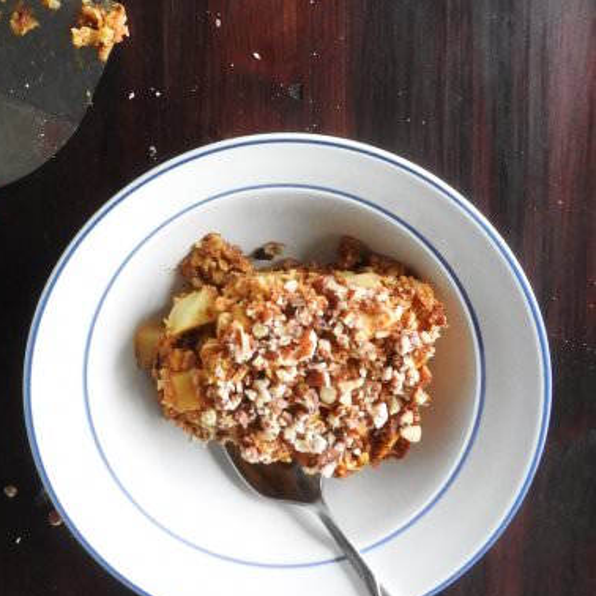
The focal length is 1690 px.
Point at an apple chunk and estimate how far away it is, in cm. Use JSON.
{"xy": [191, 311], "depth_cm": 70.4}
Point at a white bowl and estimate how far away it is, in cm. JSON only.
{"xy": [189, 484], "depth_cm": 73.6}
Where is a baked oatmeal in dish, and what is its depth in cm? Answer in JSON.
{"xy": [297, 357], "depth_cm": 68.0}
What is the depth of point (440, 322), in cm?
70.2
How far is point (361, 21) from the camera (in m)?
0.745
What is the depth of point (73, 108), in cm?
73.6
